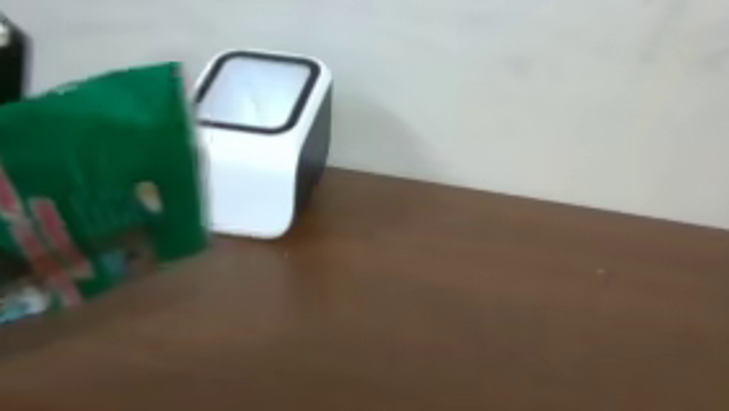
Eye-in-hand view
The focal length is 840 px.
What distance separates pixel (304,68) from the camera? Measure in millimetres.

600

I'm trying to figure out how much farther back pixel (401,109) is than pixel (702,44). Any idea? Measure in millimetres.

90

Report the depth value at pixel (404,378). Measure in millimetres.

417

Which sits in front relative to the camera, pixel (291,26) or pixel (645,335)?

pixel (645,335)

